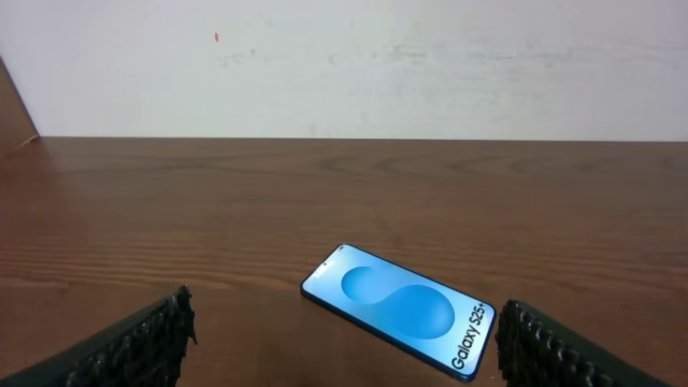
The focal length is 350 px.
axial distance tip to the phone @ 428,318:
13.9 cm
sideways move to the phone @ 428,318:
right by 6.7 cm
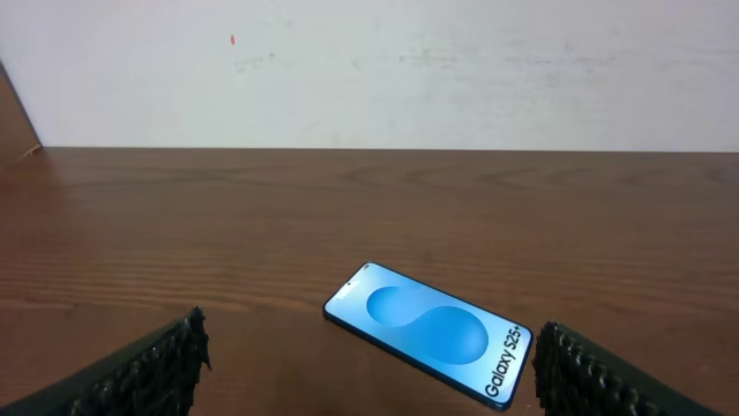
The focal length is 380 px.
axial distance tip to the phone @ 457,341:
14.0 cm
sideways move to the phone @ 457,341:
right by 6.5 cm
